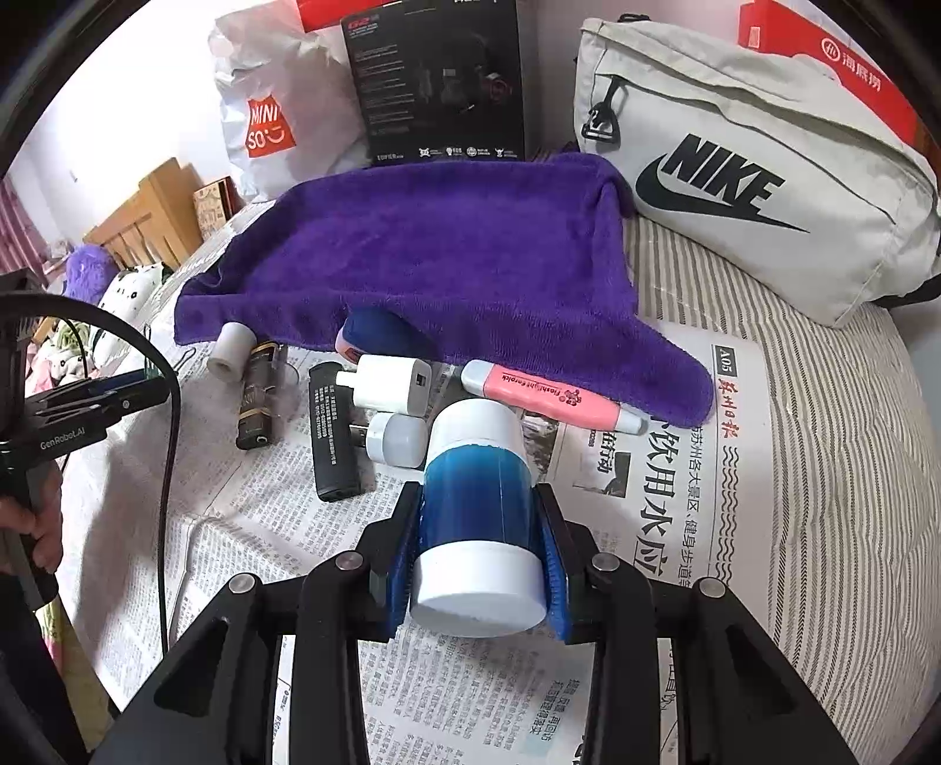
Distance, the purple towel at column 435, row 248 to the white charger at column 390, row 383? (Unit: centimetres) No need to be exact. Approximately 14 cm.
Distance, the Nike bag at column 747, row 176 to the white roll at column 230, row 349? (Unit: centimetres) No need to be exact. Approximately 37 cm.
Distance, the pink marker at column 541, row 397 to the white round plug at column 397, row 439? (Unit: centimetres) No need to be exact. Approximately 7 cm.
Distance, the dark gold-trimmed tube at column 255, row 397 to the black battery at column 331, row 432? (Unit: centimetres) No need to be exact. Approximately 6 cm.
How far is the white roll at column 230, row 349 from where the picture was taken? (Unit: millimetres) Approximately 193 mm.
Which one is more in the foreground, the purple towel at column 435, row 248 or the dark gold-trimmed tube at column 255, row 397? The dark gold-trimmed tube.
